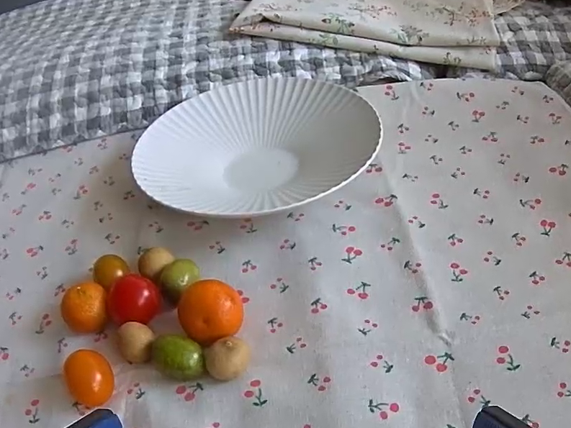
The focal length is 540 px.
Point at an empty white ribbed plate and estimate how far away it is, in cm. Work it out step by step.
Position in the image: (257, 147)
Opposite edges: (131, 162), (381, 131)
Size in pixels = √((381 − 131)² + (162 − 131)²) = 252 px
True size ≈ 21.6 cm
Depth = focal length × true size ÷ size in pixels = 540 × 21.6 ÷ 252 = 46.3 cm
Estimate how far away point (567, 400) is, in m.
0.288
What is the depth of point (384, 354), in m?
0.331
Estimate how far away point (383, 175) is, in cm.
45.6
